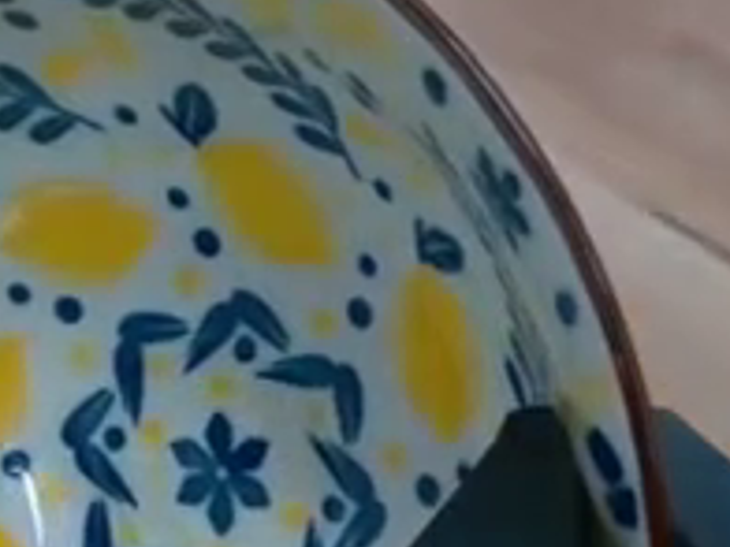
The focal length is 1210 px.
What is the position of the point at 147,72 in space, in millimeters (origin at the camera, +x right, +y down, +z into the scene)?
(-22, -21, 127)

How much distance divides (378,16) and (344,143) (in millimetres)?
27

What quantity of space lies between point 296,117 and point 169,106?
0.053 ft

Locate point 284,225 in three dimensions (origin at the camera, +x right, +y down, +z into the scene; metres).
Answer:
(-0.008, -0.005, 0.129)

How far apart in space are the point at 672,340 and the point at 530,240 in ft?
0.351

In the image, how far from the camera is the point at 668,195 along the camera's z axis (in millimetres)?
192

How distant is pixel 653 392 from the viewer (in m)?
0.191

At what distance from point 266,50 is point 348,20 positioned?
18 millimetres

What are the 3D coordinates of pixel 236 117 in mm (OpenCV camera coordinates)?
(-13, -16, 126)

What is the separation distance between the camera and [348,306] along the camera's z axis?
0.128 metres

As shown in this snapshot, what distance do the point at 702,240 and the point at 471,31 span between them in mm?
63

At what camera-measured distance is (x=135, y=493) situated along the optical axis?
0.144 m

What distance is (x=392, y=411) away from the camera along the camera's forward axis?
126mm

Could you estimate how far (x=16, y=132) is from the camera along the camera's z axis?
5.48 inches

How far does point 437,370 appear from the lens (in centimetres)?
12.1

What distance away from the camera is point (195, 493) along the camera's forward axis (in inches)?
5.55

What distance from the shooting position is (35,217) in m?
0.144
